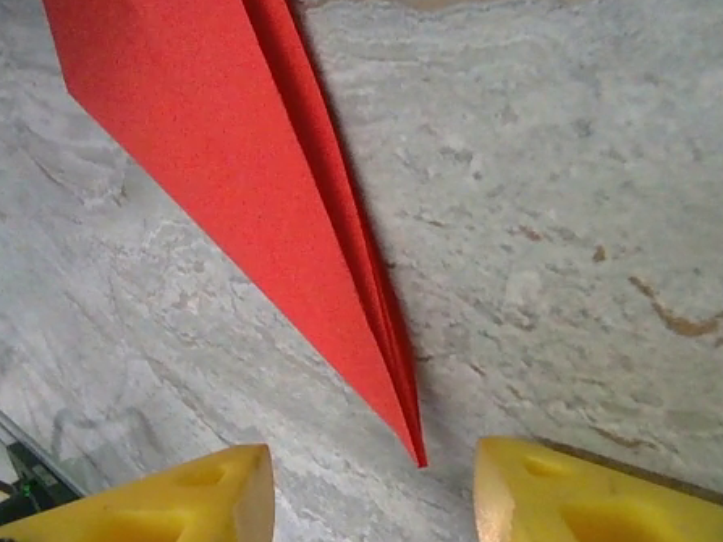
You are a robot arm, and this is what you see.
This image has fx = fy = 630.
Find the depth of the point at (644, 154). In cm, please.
6.8
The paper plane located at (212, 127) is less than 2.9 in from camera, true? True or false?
false
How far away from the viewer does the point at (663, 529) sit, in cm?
6.8
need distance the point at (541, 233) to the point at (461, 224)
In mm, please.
13
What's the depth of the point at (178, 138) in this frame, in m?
0.137
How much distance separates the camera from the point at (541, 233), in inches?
3.2
